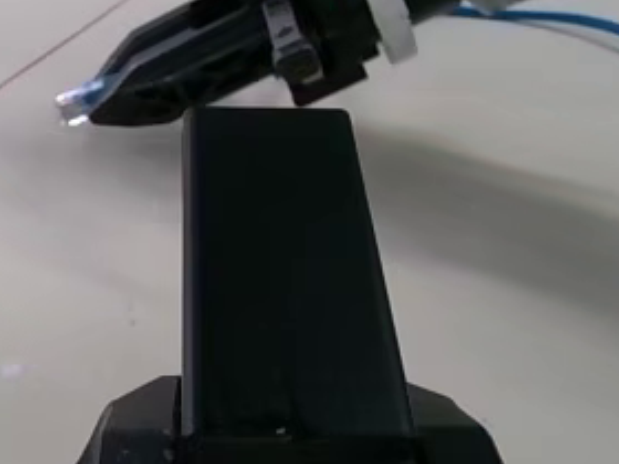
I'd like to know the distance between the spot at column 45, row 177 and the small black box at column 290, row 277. about 237 millimeters
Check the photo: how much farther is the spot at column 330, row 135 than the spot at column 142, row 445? about 32 millimeters
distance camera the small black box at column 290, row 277 about 87 millimeters
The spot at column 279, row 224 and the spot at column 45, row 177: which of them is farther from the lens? the spot at column 45, row 177
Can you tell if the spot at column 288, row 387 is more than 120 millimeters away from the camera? no
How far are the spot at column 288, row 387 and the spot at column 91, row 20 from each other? about 394 millimeters
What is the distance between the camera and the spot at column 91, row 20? about 436 millimeters
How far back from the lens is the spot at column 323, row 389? about 76 millimeters
